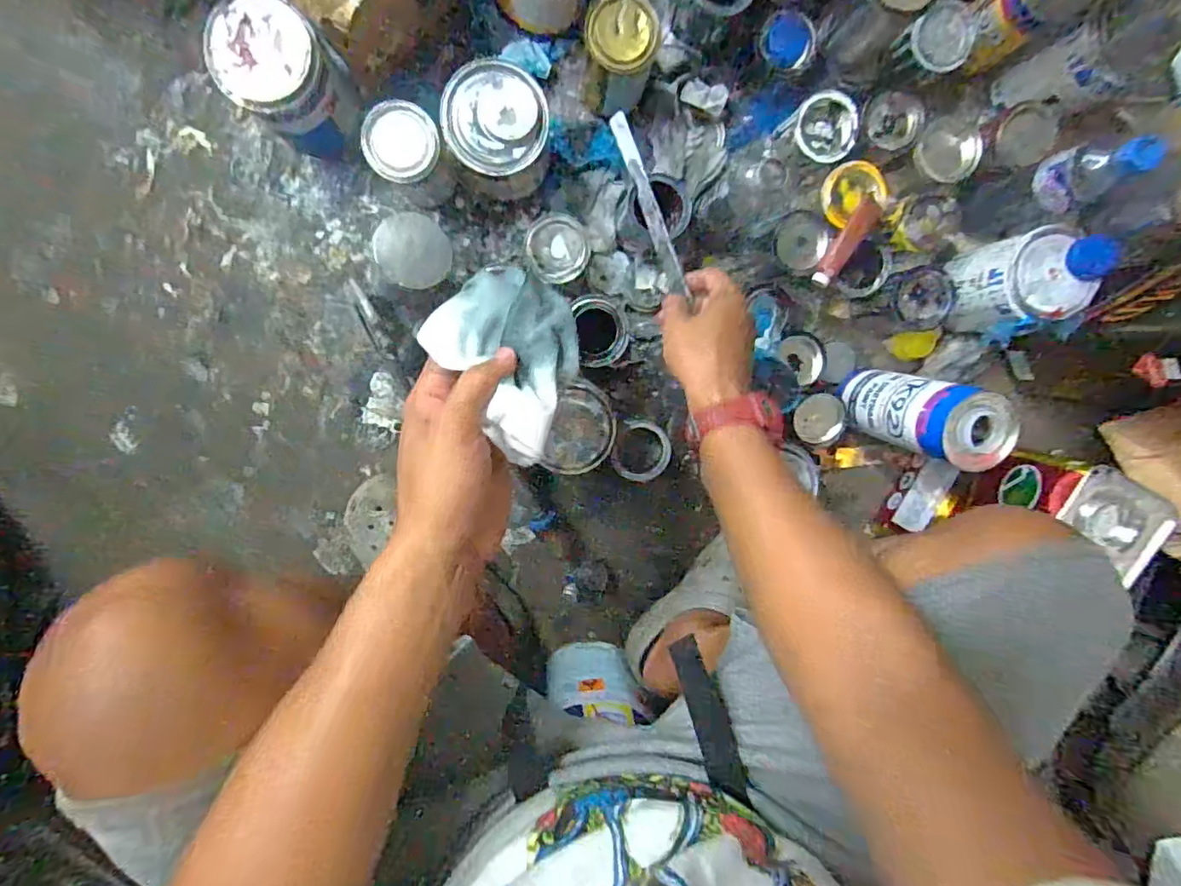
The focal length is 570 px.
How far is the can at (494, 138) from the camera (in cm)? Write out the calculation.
Endpoints: (494, 58), (495, 199)
Actual size ≈ 15.3 cm
Size in pixels = √((495 − 494)² + (199 − 58)²) = 141 px
Distance from the camera = focal length × actual size ÷ size in pixels = 570 × 15.3 ÷ 141 = 61.9 cm
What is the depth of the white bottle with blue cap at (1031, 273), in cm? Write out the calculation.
Endpoints: (949, 279), (1119, 253)
Actual size ≈ 19.9 cm
Size in pixels = √((1119 − 949)² + (279 − 253)²) = 172 px
Distance from the camera = focal length × actual size ÷ size in pixels = 570 × 19.9 ÷ 172 = 65.9 cm
